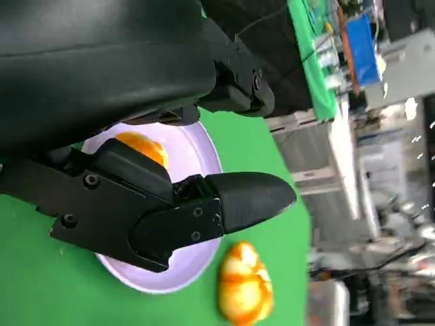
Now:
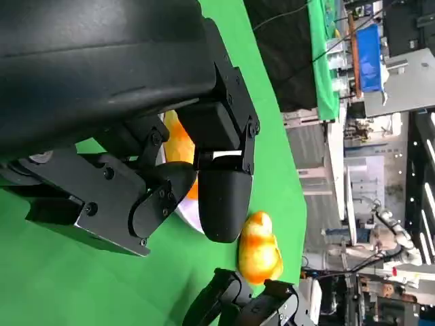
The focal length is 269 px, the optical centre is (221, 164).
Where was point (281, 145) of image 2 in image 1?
[268, 159]
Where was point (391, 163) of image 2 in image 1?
[409, 148]
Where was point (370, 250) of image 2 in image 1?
[393, 244]
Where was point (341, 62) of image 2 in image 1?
[332, 58]
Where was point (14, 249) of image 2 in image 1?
out of view
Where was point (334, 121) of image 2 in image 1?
[333, 119]
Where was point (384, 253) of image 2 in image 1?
[408, 246]
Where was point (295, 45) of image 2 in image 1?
[281, 47]
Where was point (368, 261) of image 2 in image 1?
[391, 257]
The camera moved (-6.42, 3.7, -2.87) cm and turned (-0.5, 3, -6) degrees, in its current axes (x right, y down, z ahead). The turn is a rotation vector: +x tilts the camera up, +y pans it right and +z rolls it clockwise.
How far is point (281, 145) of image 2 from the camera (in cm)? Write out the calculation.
Match in image 1: (268, 159)
Lens distortion: small
With the camera's turn undone = (268, 159) rotated by (0.5, -3, 6) degrees = (254, 161)
Disparity in x = 254 - 281 = -27 px
Pixels from centre = 254 - 221 = 33 px
Depth = (focal length × move right - pixels from centre × move ahead) / disparity = (269 × (-6.42) - 33 × (-2.87)) / (-27) = (-1726.98 - (-94.71)) / (-27) = -1632.27 / (-27) = 60.5 cm
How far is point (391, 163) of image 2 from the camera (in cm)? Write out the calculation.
Match in image 1: (409, 148)
Lens distortion: small
With the camera's turn undone = (409, 148) rotated by (0.5, -3, 6) degrees = (390, 165)
Disparity in y = 165 - 163 = 2 px, too small to triangulate
Estimated depth ≈ 545.8 cm
